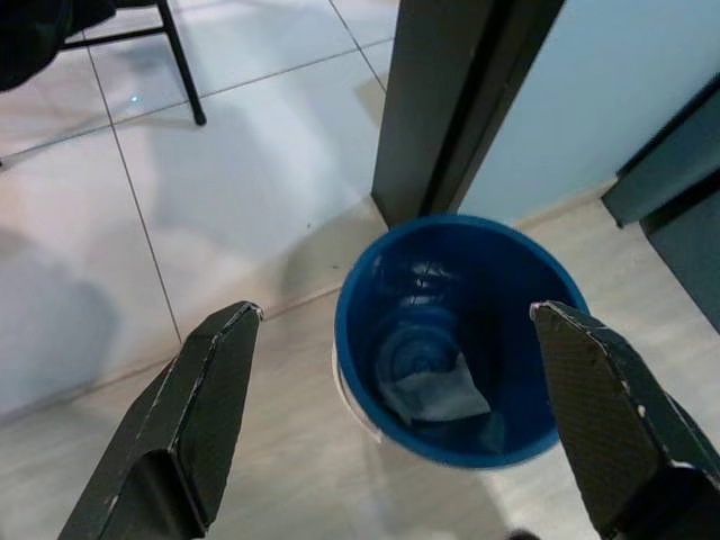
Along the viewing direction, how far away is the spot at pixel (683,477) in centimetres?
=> 6.4 centimeters
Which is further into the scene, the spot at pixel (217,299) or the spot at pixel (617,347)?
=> the spot at pixel (217,299)
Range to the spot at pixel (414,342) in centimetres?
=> 80.8 centimeters
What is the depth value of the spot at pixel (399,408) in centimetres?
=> 74.3 centimeters
